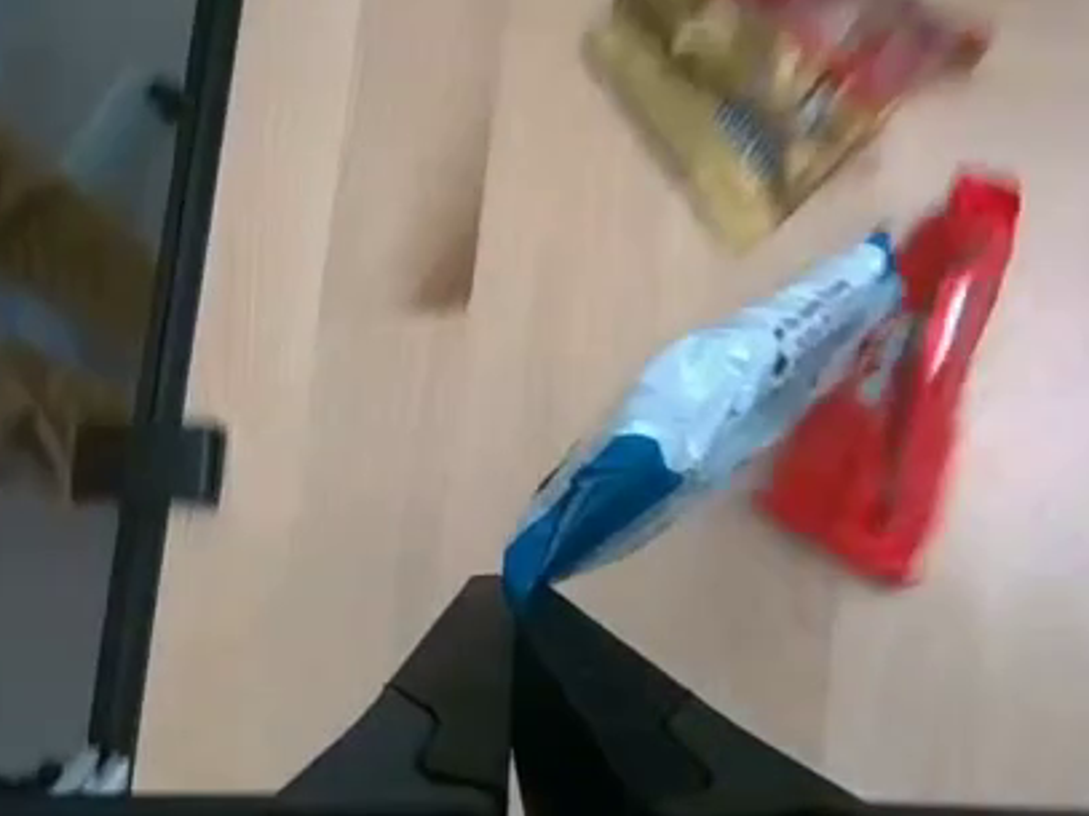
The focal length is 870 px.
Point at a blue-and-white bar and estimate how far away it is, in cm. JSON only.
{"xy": [726, 408], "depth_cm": 9.7}
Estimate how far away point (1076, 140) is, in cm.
17.1
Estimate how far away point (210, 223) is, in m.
0.263
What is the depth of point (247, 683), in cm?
24.4
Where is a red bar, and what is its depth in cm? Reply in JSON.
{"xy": [913, 408], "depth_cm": 16.8}
